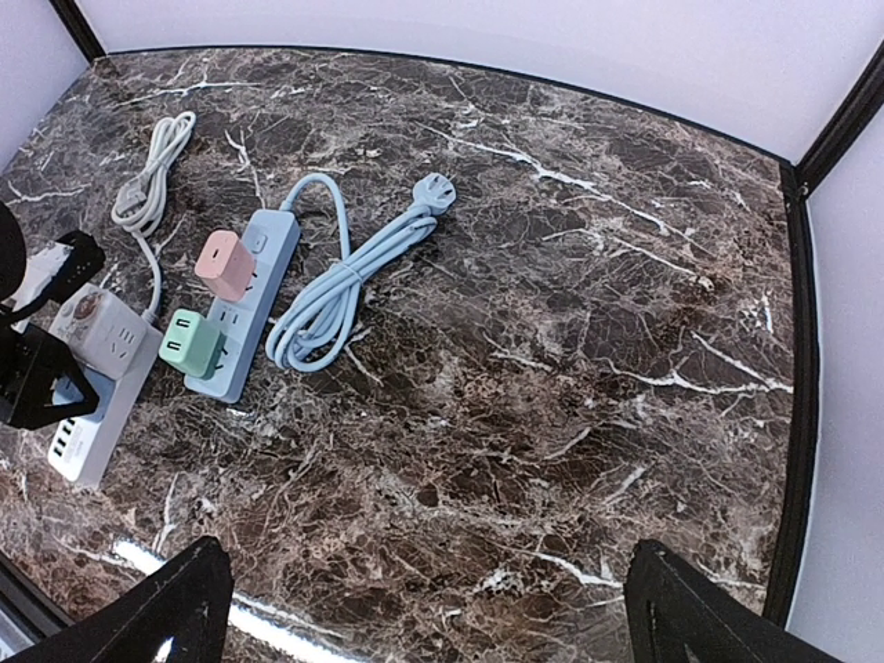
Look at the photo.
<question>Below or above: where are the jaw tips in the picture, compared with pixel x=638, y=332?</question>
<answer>below</answer>
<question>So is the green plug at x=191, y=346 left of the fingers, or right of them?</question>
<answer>left</answer>
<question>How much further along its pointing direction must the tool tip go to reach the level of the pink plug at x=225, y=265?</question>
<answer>25.9 cm</answer>
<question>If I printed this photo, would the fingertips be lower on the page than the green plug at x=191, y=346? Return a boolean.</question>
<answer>true</answer>
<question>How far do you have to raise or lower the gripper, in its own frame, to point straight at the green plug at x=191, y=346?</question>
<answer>down: 5.4 cm</answer>
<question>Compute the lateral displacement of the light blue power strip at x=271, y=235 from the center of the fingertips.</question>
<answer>left: 13.9 cm</answer>
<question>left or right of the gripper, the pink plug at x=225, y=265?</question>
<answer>left</answer>
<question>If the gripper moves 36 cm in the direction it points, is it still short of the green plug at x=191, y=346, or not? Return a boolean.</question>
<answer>false</answer>
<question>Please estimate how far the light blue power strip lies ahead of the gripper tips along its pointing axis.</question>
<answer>32.6 cm</answer>
